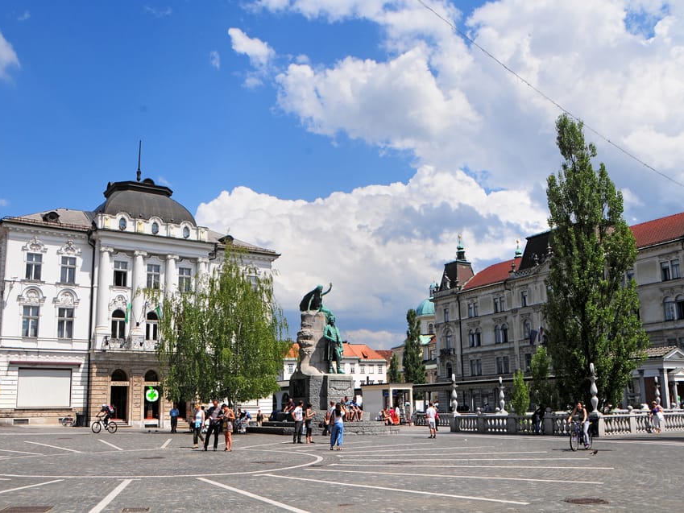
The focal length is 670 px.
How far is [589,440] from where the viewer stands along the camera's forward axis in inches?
857

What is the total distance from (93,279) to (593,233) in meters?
36.2

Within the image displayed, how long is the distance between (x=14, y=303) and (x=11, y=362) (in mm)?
4271

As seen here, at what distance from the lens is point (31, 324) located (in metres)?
48.2

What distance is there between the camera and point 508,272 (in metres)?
79.5

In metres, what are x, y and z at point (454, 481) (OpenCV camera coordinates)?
(2.26, 4.51, 13.42)

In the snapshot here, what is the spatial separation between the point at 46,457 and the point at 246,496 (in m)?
12.4

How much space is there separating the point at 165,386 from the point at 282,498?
28.1m

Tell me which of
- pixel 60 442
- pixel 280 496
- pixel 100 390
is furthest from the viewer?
pixel 100 390

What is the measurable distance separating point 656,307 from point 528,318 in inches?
629

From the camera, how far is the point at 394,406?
6563 cm

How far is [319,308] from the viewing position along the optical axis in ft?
110

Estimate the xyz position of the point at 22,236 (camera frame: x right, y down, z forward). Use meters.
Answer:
(-23.50, -1.48, 48.42)

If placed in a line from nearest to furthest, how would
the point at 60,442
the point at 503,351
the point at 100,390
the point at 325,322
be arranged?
the point at 60,442 < the point at 325,322 < the point at 100,390 < the point at 503,351

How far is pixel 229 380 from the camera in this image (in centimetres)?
3590

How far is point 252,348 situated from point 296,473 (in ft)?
72.5

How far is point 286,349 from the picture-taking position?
41401 millimetres

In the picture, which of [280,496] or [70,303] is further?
[70,303]

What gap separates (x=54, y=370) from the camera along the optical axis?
47.9 meters

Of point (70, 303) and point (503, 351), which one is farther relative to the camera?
point (503, 351)

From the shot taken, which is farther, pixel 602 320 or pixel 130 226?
pixel 130 226

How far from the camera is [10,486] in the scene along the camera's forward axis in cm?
1310

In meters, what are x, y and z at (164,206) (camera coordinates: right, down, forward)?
(-14.81, -4.17, 55.31)
